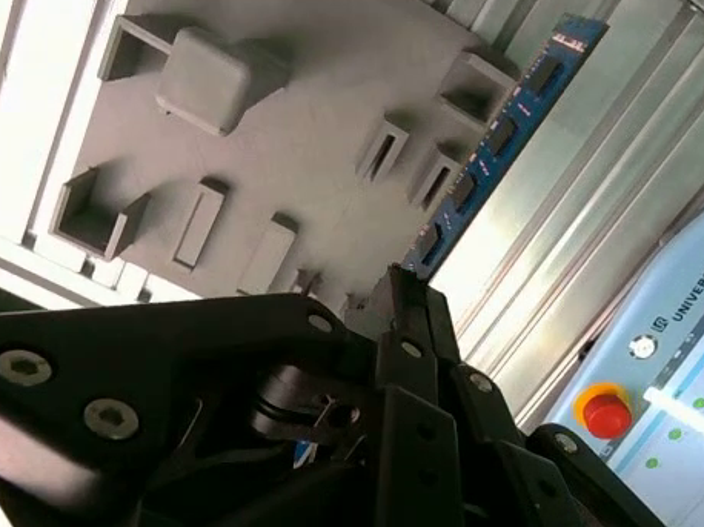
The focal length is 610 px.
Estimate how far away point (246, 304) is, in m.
0.106
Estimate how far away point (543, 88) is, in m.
0.157
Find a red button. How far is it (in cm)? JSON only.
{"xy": [607, 418], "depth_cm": 39.1}
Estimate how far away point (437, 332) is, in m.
0.142
